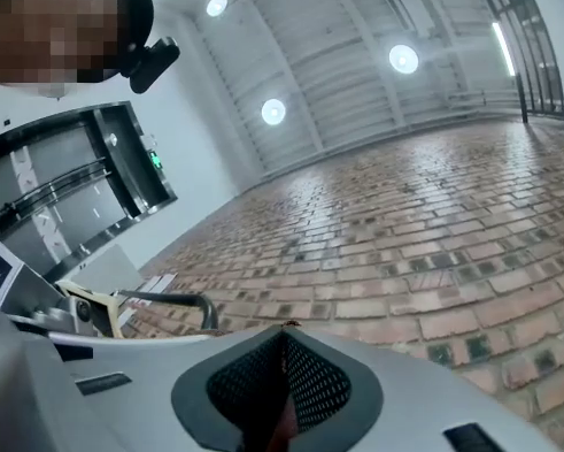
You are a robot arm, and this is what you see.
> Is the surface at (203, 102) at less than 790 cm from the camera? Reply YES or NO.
YES
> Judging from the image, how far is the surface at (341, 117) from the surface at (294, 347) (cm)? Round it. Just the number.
445
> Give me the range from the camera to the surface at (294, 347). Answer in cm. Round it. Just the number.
9
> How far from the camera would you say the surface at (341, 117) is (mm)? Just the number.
3493
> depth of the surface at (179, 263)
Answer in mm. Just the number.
1259
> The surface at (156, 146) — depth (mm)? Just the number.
2464
